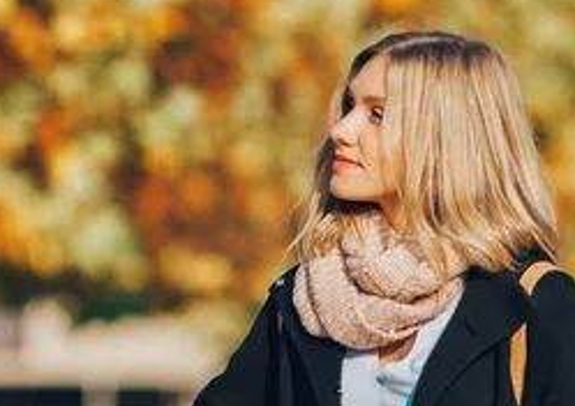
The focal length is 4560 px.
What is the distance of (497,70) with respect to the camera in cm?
678

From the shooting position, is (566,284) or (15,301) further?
(15,301)

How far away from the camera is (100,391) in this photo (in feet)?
171

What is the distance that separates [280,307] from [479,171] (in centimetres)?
42

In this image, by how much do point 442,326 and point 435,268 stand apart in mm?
85

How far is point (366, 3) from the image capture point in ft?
80.5

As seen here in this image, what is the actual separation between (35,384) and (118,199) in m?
27.1

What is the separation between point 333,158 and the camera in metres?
6.92

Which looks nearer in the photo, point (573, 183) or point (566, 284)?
point (566, 284)

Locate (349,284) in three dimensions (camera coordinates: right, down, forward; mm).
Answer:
(92, 121, 6721)

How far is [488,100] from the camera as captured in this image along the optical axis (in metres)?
6.73

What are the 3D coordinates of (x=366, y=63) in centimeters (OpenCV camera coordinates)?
(12, -21, 686)

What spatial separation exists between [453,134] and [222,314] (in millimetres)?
19384

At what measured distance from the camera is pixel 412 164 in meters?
6.69

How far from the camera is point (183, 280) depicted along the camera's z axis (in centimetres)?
2551

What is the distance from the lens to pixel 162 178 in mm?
24592

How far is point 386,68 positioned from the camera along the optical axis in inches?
267

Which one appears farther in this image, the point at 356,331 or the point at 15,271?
the point at 15,271

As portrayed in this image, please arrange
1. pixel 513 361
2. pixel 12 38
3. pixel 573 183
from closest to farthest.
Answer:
pixel 513 361, pixel 12 38, pixel 573 183

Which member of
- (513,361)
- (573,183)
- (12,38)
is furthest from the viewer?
(573,183)

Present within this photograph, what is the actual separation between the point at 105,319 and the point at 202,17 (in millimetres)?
7069

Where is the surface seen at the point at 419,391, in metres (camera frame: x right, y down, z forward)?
(0.19, 0.27, 6.58)

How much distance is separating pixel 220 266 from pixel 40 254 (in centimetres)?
265
